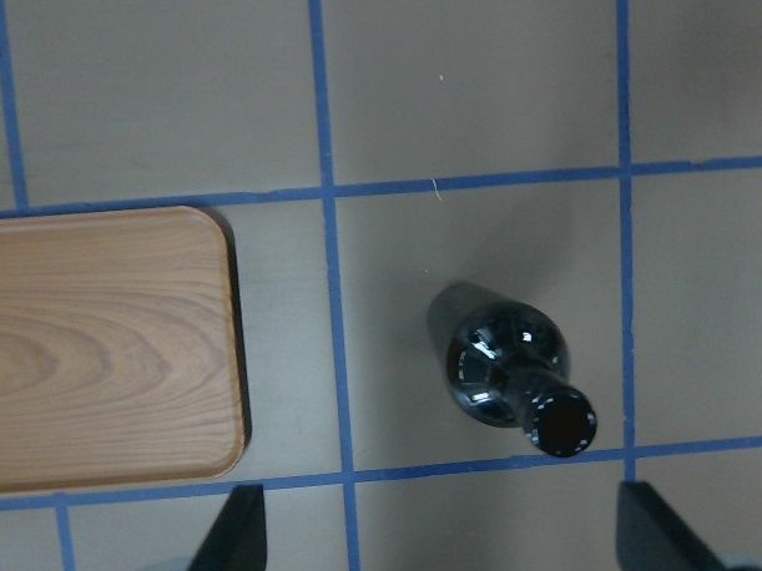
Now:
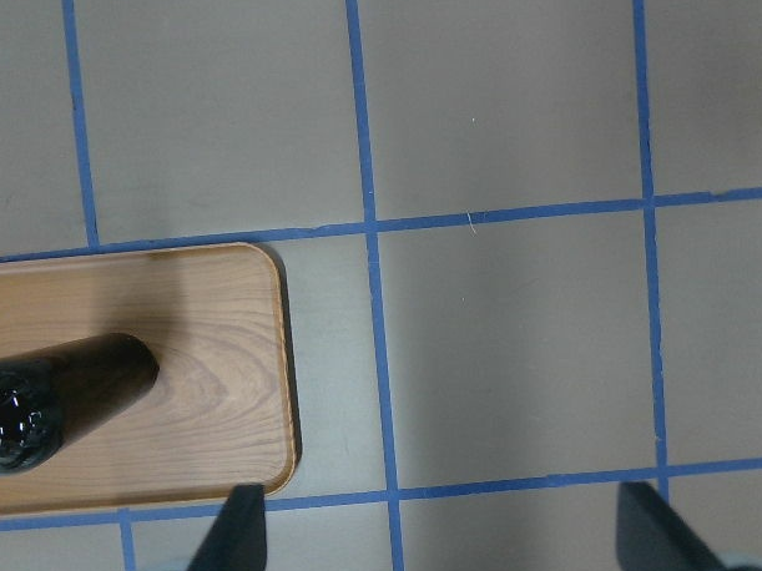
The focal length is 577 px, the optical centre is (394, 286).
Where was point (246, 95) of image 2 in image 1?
[190, 43]
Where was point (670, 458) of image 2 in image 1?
[638, 439]
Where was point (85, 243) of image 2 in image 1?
[13, 205]
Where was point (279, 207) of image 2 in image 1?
[228, 168]
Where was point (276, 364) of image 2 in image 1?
[223, 339]
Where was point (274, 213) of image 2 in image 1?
[222, 175]
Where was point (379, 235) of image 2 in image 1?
[337, 200]
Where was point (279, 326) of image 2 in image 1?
[227, 297]
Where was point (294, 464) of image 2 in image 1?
[243, 445]
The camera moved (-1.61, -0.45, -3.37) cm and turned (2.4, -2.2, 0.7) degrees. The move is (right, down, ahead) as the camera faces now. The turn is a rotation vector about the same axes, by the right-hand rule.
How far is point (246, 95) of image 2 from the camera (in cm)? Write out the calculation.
Same point in image 1: (190, 43)
Lens distortion: small
Without the rotation = (190, 43) rotated by (-2.4, 2.2, -0.7) degrees = (215, 76)
Shift in x = 215 - 246 = -31 px
Pixels from centre = 215 - 394 = -179 px
Depth = (focal length * move right - pixels from centre * move ahead) / shift = (577 * (-1.61) - (-179) * (-3.37)) / (-31) = (-928.97 - 603.23) / (-31) = -1532.2 / (-31) = 49.4 cm
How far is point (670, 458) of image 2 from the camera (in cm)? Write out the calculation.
Same point in image 1: (638, 439)
Lens distortion: small
Without the rotation = (638, 439) rotated by (-2.4, 2.2, -0.7) degrees = (670, 465)
Shift in y = 465 - 458 = 7 px, too small to triangulate
Depth by eye: about 51.4 cm
